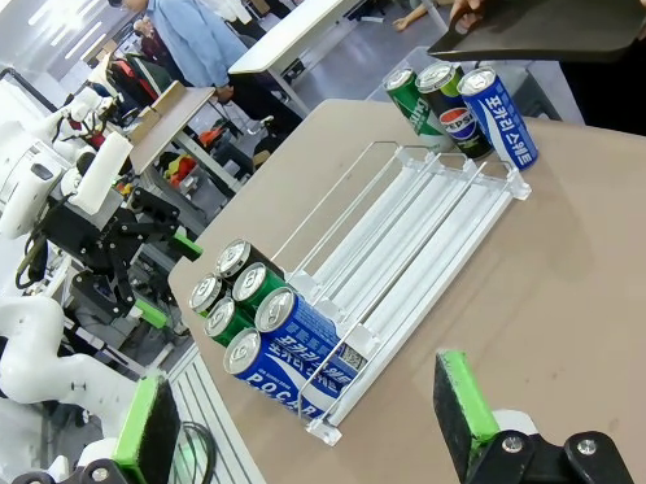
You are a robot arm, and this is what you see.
How far does the camera sit from the point at column 310, row 284? -> 65.2cm.
Of the point at column 404, row 31 and the point at column 524, row 94, which sits deeper in the scene? -> The point at column 404, row 31 is further.
Figure out whether the point at column 300, row 151 or the point at column 551, row 195 is nearer the camera. -> The point at column 551, row 195, it seems.
